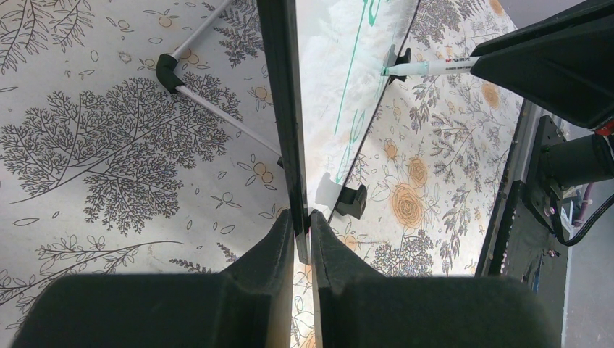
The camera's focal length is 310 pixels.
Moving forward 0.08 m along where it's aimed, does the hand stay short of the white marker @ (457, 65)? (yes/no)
yes
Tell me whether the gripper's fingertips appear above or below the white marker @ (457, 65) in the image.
below
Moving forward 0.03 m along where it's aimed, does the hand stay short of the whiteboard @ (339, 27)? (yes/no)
no
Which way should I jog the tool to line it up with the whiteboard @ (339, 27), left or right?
right
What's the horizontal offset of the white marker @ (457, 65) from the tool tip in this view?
right: 10.0 cm
